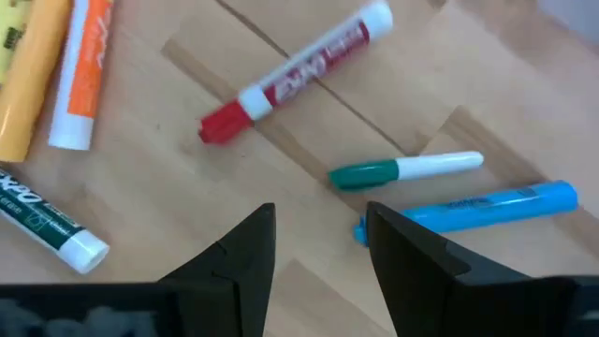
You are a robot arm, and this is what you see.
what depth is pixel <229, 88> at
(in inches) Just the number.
6.9
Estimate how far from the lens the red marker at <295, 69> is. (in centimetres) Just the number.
16.7
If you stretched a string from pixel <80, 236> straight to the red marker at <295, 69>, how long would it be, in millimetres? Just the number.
145
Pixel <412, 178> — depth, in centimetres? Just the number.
16.8
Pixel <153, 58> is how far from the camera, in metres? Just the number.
0.173
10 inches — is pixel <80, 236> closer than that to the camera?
yes
